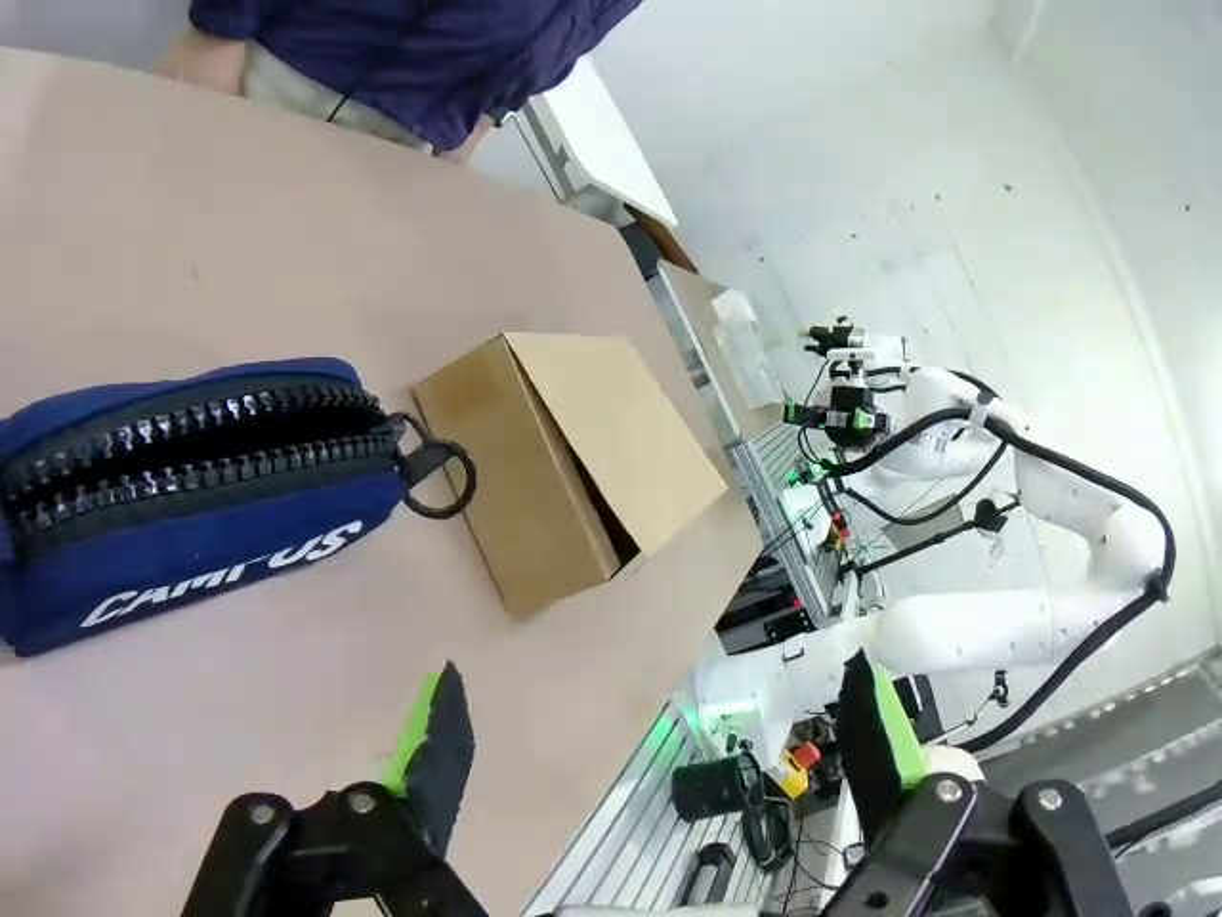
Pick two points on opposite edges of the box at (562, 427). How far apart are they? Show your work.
True size ≈ 18.0 cm
Edge pixels: (521, 335), (626, 570)
Size in the image = √((626 − 521)² + (570 − 335)²) = 257 px
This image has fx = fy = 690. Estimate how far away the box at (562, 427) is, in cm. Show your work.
Distance from the camera = focal length × true size ÷ size in the image = 690 × 18.0 ÷ 257 = 48.3 cm
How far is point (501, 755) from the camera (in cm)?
41.9
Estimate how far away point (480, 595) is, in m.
0.47
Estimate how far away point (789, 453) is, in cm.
237.7
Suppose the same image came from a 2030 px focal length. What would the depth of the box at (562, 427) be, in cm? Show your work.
Distance from the camera = focal length × true size ÷ size in the image = 2030 × 18.0 ÷ 257 = 142.2 cm
